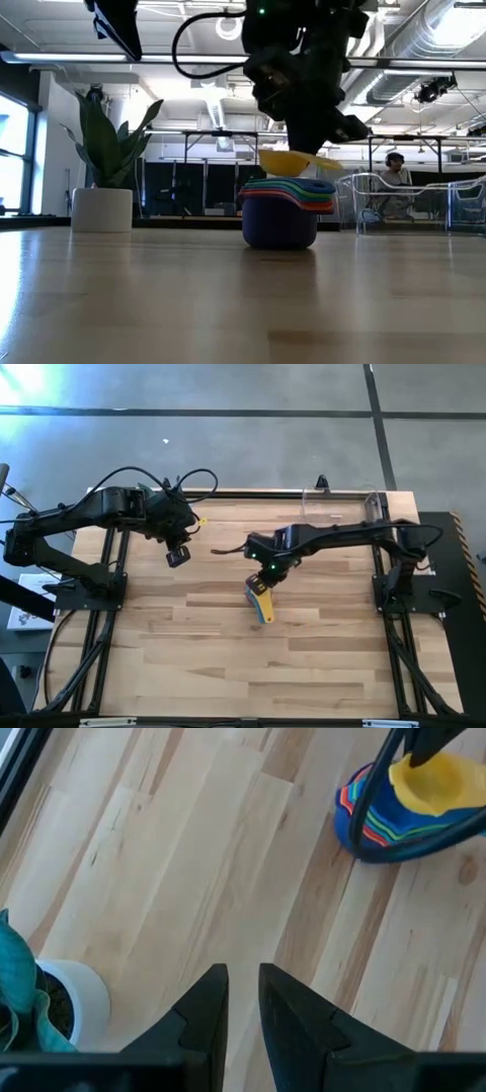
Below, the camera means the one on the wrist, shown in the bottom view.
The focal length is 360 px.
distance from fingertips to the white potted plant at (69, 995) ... 8.9in
